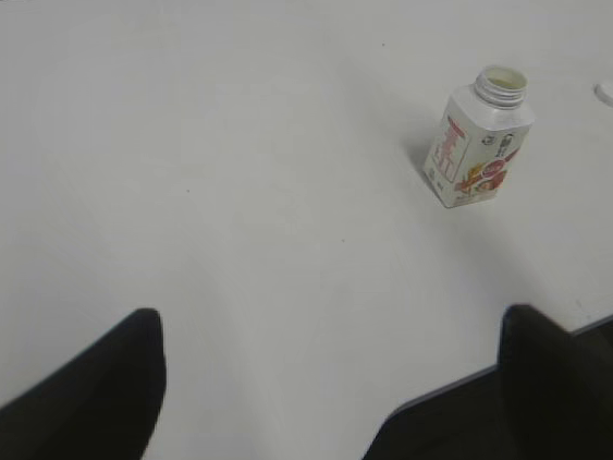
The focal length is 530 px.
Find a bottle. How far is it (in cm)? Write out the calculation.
Location: (488, 119)
Endpoints: (443, 203), (512, 69)
Size in pixels = √((512 − 443)² + (203 − 69)²) = 151 px
True size ≈ 12.4 cm
Depth = focal length × true size ÷ size in pixels = 530 × 12.4 ÷ 151 = 43.5 cm
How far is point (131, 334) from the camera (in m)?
0.101
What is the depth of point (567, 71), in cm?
64.8
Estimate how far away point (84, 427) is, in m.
0.081
